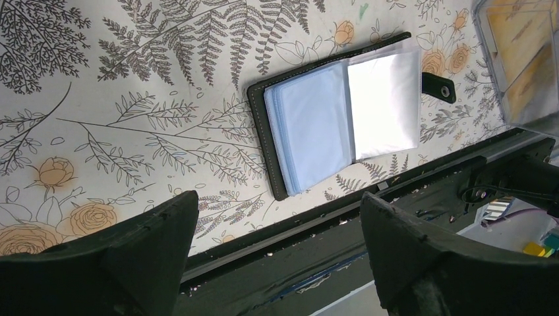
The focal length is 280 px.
Question: If this photo were printed and then turned round through a full circle, which side would the black card holder at (437,85) be on, left or right?
A: right
B: left
Answer: A

Question: Is the black card holder at (437,85)'s pixel x-coordinate greater than half the image width?
A: yes
B: no
Answer: A

